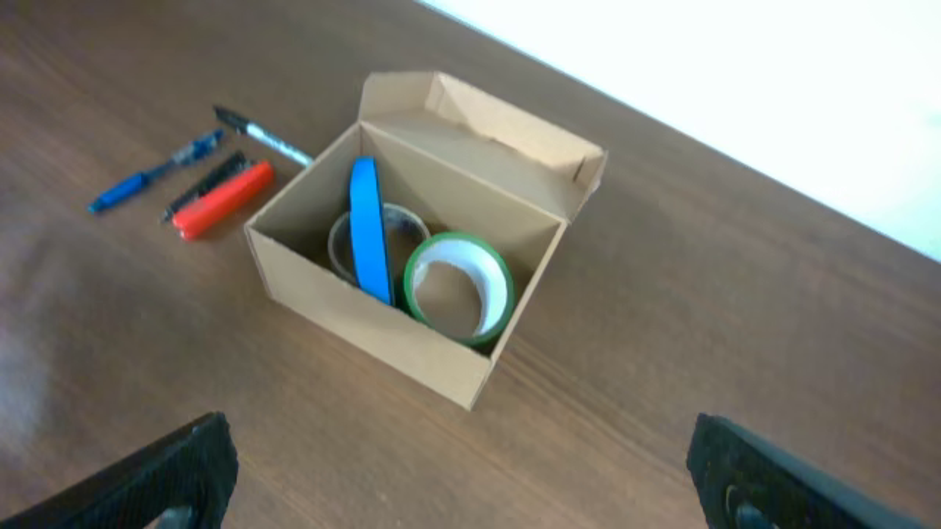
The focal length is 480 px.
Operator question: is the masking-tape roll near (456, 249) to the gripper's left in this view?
yes
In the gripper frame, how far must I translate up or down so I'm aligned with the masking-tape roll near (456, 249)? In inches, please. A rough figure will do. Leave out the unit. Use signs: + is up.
-3
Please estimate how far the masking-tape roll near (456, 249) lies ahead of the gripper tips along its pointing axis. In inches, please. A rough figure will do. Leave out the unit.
11
